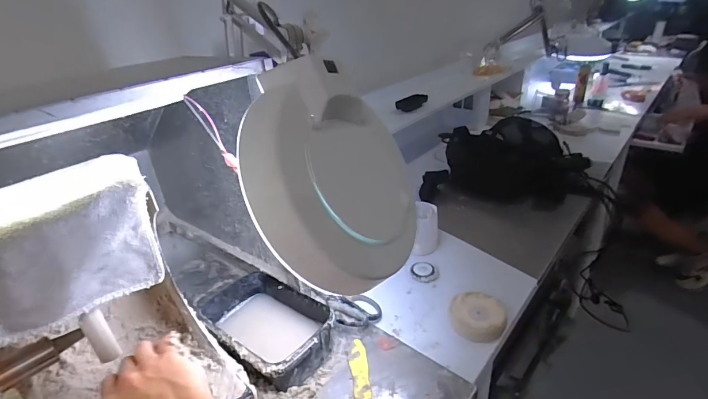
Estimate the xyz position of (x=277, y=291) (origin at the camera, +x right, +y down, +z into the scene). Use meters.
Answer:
(-0.125, 0.150, 0.619)

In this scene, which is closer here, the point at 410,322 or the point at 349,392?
the point at 349,392

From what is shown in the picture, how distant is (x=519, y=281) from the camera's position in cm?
70.4

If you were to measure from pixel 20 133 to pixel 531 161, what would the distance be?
41.65 inches

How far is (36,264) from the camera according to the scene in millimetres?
297

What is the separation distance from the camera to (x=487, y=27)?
171.3cm

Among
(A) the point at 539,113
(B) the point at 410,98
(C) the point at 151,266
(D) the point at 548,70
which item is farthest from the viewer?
(D) the point at 548,70

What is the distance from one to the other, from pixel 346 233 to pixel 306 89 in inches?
5.60

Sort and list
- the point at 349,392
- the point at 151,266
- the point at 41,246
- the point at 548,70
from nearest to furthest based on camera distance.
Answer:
the point at 41,246 → the point at 151,266 → the point at 349,392 → the point at 548,70

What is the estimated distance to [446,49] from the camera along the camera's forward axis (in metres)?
1.88

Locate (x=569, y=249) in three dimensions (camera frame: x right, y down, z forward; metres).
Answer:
(0.760, 0.176, 1.334)

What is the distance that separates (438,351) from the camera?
561 mm

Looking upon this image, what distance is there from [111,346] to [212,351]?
122 mm

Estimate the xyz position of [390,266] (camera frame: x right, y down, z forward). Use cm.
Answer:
(3.7, 6.7, 38.3)

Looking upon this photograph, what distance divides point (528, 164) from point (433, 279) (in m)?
0.53

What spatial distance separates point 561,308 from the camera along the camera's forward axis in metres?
1.43

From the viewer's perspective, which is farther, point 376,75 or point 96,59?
point 376,75

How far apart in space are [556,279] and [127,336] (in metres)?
1.37

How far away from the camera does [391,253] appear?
15.31 inches

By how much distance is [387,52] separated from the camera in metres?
2.09

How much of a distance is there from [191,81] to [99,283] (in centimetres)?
22.1

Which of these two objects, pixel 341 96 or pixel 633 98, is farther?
pixel 633 98

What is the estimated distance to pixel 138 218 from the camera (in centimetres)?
34.8
